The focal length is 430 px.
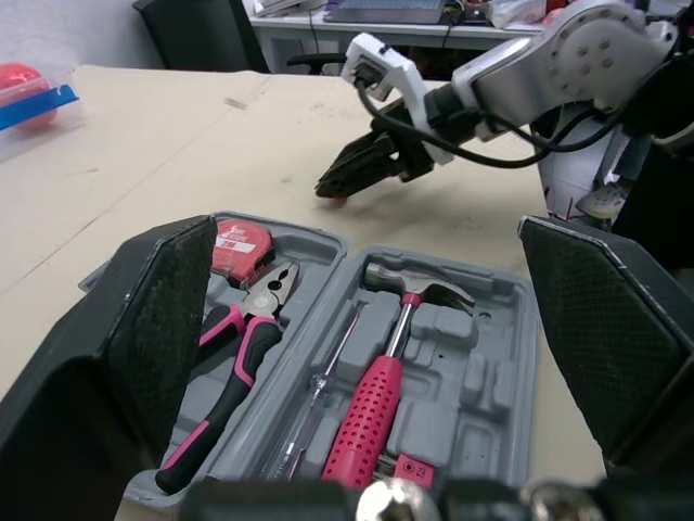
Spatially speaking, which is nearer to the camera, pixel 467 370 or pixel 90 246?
pixel 467 370

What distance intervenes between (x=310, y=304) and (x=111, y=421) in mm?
198

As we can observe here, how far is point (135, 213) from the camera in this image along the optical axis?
0.398 m

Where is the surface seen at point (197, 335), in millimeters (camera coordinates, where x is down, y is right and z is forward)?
(15, -30, 86)

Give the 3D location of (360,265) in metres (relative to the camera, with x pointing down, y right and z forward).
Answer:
(0.004, 0.009, 0.285)

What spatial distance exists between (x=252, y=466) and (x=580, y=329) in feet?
0.518

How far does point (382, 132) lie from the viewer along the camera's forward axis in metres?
0.337

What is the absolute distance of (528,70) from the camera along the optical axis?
27.9 centimetres

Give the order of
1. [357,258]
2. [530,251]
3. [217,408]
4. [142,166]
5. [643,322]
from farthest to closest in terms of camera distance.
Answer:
[142,166]
[357,258]
[217,408]
[530,251]
[643,322]

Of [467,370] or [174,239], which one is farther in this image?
[467,370]

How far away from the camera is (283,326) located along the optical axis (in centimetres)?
25.8

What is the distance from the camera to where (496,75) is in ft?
0.934

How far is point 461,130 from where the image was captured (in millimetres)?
313

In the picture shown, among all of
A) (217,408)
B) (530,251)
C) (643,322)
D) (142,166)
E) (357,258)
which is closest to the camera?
(643,322)

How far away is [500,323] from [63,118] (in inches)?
27.09

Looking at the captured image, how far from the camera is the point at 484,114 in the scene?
0.301 meters

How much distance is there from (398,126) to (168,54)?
822 mm

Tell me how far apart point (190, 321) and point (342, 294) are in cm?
18.5

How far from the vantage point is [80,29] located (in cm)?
77.6

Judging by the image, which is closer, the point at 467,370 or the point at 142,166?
the point at 467,370

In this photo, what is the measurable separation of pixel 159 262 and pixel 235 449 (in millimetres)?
148

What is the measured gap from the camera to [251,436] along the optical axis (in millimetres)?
192

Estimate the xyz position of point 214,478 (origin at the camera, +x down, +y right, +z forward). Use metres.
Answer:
(0.094, -0.057, 0.180)
